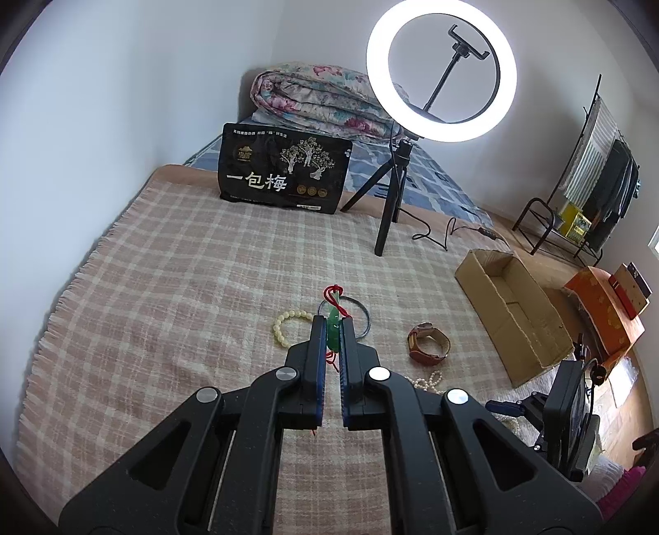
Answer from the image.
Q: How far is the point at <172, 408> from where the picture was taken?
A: about 17.6 centimetres
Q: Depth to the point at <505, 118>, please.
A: about 131.6 centimetres
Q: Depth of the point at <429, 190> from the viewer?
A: about 81.5 centimetres
